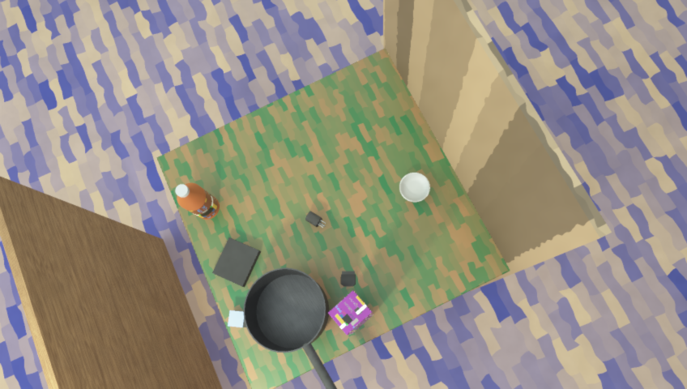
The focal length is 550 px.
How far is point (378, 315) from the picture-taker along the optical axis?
1403 mm

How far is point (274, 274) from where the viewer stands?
1378mm

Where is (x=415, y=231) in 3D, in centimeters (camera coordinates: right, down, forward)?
(19.0, 9.8, 144.6)

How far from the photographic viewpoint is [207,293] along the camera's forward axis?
2184 millimetres

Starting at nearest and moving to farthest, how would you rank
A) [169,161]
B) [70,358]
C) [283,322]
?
[70,358] < [283,322] < [169,161]

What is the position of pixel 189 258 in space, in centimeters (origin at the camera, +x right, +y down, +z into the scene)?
(-62.6, 26.2, 222.2)

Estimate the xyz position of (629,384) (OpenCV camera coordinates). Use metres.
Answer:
(1.044, 0.692, 1.988)

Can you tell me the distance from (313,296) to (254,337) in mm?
192

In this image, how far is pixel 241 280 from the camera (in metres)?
1.427

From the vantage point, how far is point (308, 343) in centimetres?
128.8

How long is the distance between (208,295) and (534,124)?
164.0cm

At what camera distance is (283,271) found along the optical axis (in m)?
1.364

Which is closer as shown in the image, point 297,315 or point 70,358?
point 70,358

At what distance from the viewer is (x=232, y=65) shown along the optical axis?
7.915 feet

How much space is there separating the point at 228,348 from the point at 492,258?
117.8cm

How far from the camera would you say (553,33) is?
7.646 feet

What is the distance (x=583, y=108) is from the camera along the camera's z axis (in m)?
2.244

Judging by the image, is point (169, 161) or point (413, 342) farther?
point (413, 342)

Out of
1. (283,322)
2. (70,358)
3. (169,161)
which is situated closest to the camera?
(70,358)

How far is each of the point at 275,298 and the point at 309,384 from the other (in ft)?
2.581

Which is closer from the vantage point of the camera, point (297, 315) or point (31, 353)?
point (297, 315)

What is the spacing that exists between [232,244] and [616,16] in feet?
6.310

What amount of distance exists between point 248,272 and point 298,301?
15.2cm
